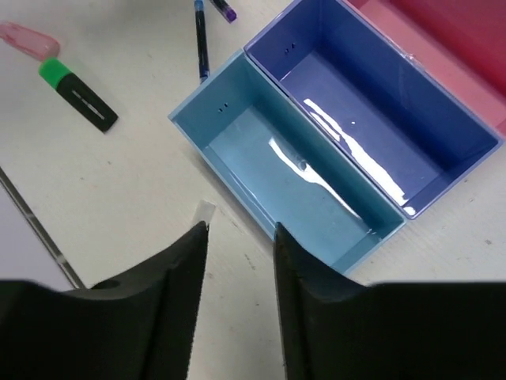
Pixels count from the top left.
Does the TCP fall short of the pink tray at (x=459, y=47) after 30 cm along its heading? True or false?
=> False.
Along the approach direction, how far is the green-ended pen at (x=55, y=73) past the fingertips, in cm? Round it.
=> 22 cm.
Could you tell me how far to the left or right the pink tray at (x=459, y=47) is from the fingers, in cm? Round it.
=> 18 cm to the right.
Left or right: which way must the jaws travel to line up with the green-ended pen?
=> Left.
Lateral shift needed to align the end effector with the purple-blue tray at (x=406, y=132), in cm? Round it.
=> 14 cm to the right.
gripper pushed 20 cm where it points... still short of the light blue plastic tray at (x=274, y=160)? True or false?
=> False.
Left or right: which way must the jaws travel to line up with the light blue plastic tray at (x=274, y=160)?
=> Right.
